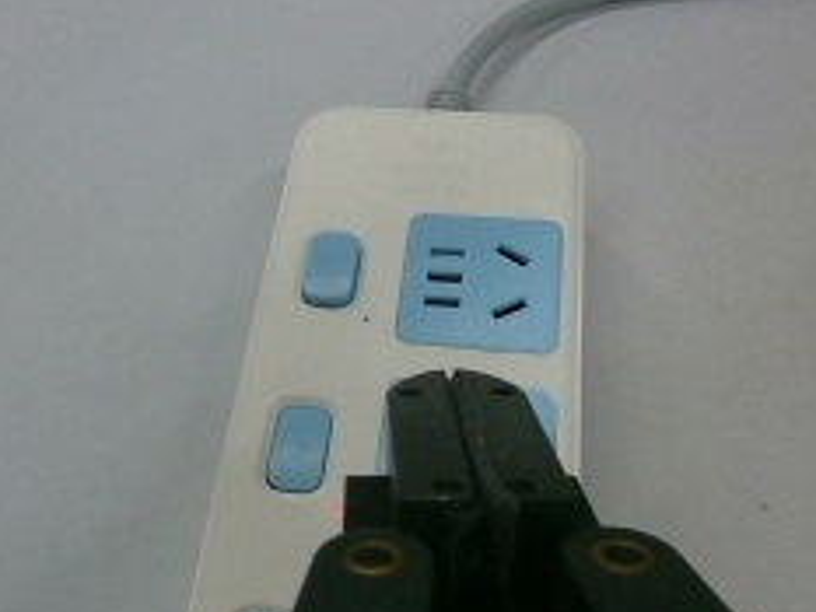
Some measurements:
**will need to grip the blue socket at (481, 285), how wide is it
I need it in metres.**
0.034m

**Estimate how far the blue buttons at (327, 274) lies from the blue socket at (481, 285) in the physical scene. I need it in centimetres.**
3.4cm

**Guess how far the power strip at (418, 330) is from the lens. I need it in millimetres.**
161mm

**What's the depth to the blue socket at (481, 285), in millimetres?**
165mm

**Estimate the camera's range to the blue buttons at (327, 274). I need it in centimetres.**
16.8cm

